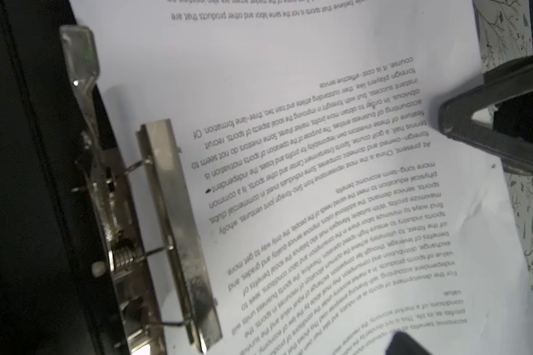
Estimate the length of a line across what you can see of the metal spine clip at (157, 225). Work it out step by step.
Physical size: about 3.1 cm
Edge pixels: (100, 238), (194, 217)
Size in the image = sqrt((194 - 100)^2 + (238 - 217)^2) = 96 px
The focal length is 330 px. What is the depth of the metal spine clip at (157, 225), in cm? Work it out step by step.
Distance = focal length * physical size / size in the image = 330 * 3.1 / 96 = 10.7 cm
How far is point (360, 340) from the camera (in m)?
0.191
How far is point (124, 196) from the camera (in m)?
0.112
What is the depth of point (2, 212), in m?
0.094
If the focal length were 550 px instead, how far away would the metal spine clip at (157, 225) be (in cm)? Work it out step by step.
Distance = focal length * physical size / size in the image = 550 * 3.1 / 96 = 17.8 cm
